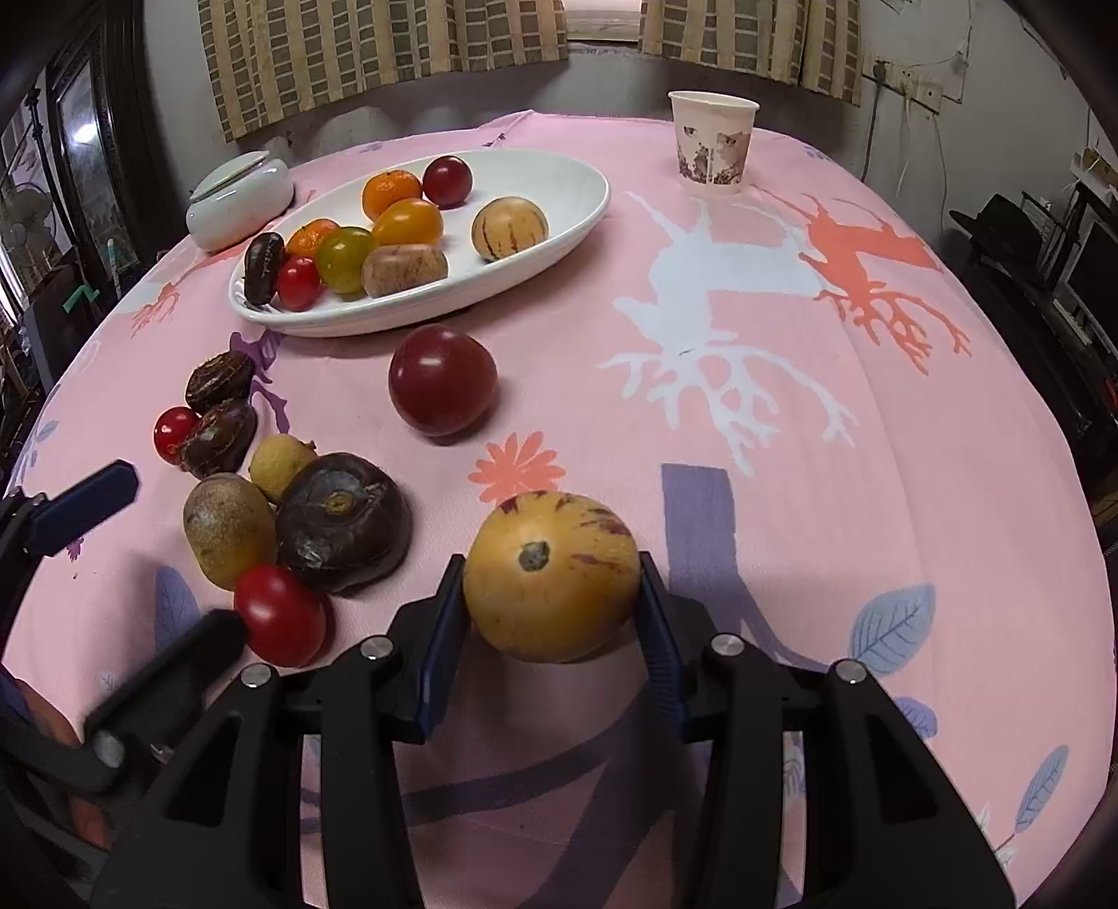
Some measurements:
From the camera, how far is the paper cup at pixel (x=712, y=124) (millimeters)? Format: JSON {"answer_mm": 231}
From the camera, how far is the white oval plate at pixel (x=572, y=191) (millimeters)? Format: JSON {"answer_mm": 252}
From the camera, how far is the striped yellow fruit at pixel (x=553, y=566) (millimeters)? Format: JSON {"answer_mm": 96}
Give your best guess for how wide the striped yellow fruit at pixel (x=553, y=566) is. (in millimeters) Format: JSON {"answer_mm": 43}
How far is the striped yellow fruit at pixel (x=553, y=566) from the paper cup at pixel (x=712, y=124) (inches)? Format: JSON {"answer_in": 12.7}
